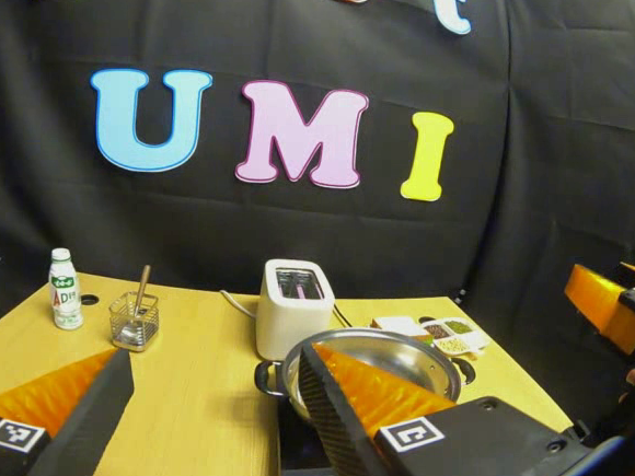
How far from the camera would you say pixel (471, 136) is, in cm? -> 108.8 centimetres
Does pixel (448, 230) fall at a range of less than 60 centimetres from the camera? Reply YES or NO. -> NO
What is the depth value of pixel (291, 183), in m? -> 0.985 metres
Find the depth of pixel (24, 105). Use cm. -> 66.0 centimetres
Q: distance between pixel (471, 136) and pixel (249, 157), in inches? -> 30.0 inches
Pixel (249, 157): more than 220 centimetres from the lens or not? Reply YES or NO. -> NO
